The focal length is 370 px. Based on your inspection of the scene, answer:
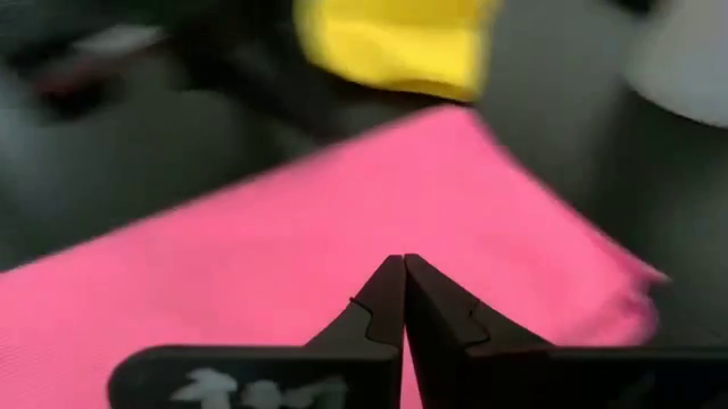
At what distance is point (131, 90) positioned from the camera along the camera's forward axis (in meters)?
0.270

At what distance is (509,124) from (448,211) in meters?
0.088

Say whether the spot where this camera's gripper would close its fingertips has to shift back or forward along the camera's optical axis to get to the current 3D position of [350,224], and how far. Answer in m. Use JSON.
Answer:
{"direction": "forward", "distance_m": 0.074}

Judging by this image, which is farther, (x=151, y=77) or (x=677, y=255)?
(x=151, y=77)

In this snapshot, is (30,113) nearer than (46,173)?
No

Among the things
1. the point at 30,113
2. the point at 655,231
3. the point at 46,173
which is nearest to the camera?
the point at 655,231

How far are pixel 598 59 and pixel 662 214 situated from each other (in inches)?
6.12

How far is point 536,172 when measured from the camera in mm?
206

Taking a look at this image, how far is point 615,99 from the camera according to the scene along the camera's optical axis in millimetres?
248

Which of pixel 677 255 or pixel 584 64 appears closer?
pixel 677 255

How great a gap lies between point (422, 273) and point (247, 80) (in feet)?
0.371

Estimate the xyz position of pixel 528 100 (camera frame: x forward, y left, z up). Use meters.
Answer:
(0.250, -0.109, 0.072)

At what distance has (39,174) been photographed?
8.42 inches

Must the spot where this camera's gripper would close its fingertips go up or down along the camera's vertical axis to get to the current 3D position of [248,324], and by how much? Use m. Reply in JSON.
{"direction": "down", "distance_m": 0.030}

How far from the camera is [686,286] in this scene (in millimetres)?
158

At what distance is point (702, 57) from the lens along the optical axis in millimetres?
212

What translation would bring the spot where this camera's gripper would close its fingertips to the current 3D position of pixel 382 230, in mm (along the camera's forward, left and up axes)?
(71, 3, 7)

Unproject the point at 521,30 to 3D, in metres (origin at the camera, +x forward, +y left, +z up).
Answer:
(0.316, -0.133, 0.151)

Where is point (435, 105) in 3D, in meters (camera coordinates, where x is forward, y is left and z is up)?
(0.248, -0.046, 0.068)

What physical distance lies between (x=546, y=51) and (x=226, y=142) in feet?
0.826

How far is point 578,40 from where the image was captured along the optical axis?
0.994ft

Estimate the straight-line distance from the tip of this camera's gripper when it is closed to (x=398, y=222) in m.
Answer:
0.075

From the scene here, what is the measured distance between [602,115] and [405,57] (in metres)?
0.135

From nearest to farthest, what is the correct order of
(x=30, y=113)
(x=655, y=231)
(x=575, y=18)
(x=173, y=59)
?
(x=173, y=59)
(x=655, y=231)
(x=30, y=113)
(x=575, y=18)

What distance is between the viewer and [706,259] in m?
0.167

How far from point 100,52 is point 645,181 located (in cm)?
26.3

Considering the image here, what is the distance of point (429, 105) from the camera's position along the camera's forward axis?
9.76 inches
